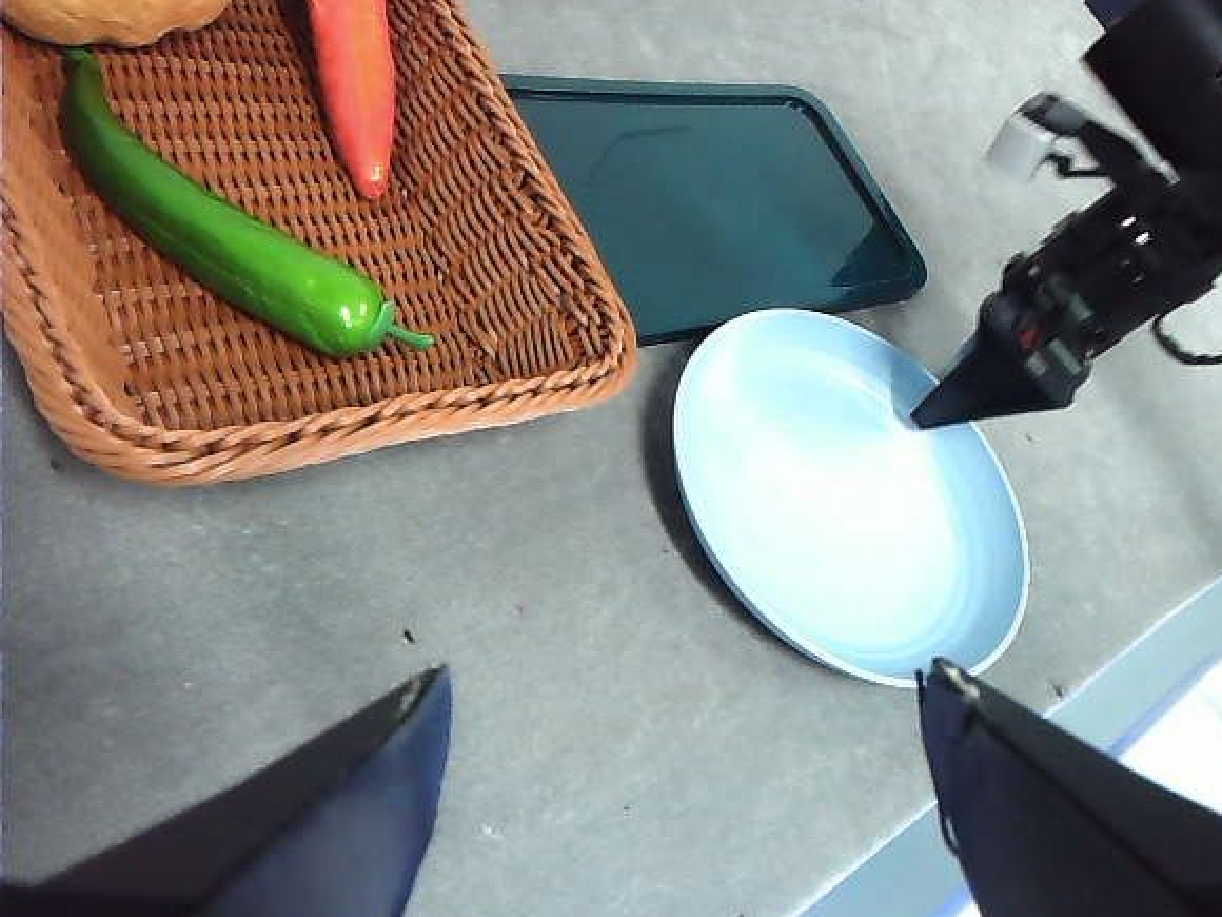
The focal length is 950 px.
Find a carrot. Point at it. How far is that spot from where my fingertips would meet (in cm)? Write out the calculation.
Where the fingertips would meet: at (689, 694), depth ~ 13.3 cm
Carrot: at (355, 83), depth ~ 39.3 cm
Forward = object depth - fingertip depth = 39.3 - 13.3 = 26.0 cm
Right of the fingertips ~ -13.7 cm
Down from the fingertips ~ -19.8 cm
Total distance = sqrt(forward**2 + right**2 + down**2) = sqrt(26.0**2 + (-13.7)**2 + (-19.8)**2) = 35.4 cm
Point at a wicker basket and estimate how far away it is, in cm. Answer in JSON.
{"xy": [487, 353], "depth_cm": 39.0}
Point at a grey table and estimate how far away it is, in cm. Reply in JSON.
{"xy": [529, 629], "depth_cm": 35.8}
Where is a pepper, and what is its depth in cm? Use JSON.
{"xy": [213, 230], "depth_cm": 32.8}
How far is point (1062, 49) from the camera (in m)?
0.885
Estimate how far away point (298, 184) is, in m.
0.391
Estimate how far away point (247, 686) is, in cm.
30.3
